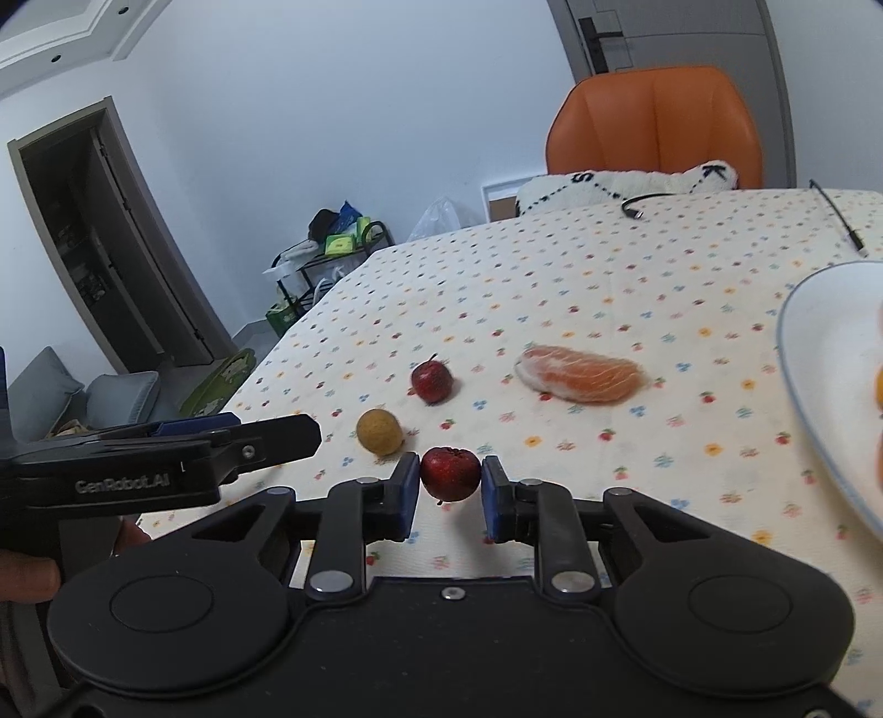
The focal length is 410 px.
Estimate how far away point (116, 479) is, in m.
0.09
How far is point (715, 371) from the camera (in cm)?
18.7
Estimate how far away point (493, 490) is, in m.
0.10
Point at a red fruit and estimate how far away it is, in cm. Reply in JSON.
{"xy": [448, 472], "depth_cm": 12.4}
